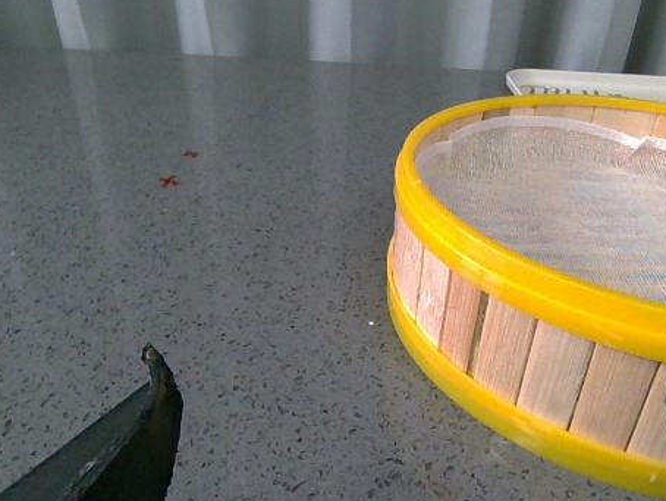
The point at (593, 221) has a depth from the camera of 0.284 metres.
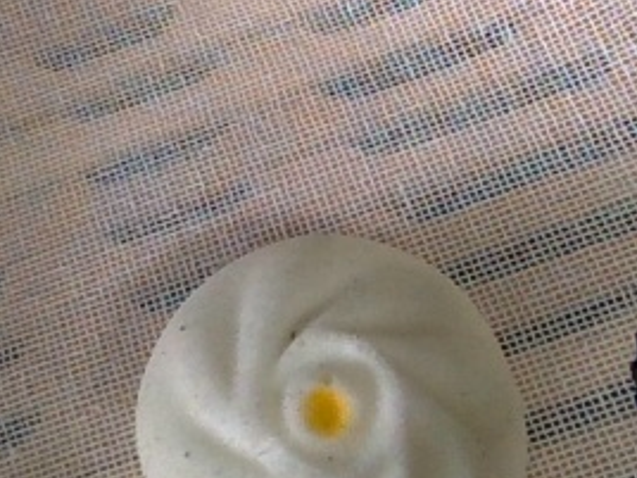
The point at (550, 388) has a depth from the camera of 0.169 metres.
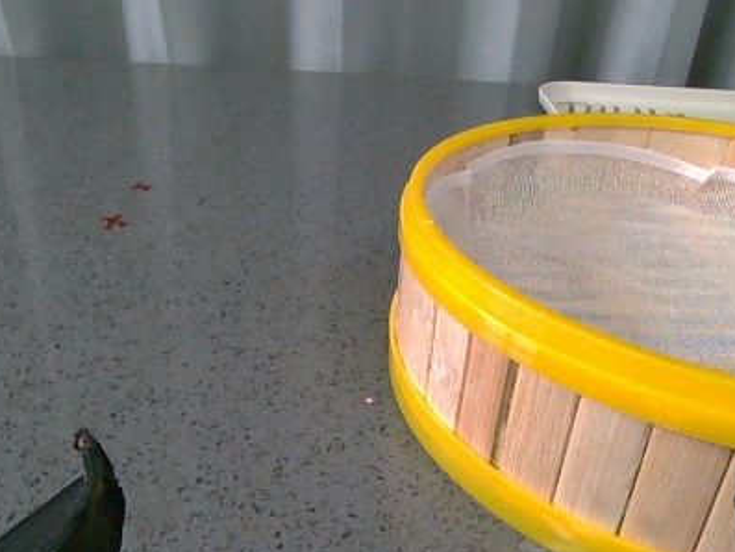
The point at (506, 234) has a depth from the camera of 0.311 metres.
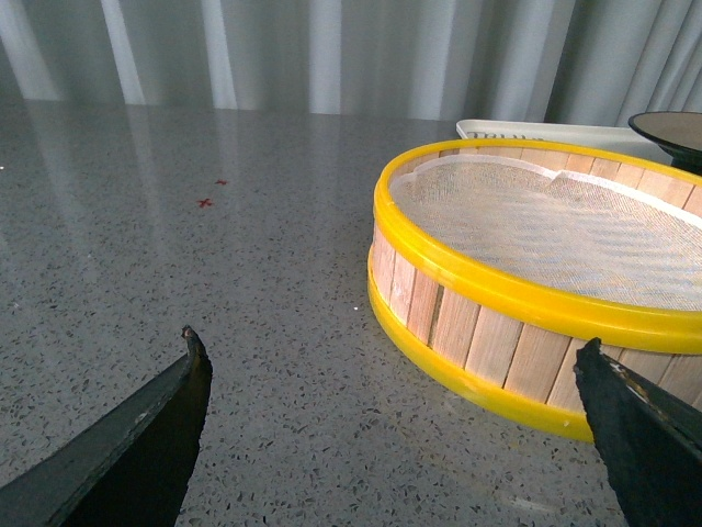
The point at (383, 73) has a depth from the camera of 0.671 metres.
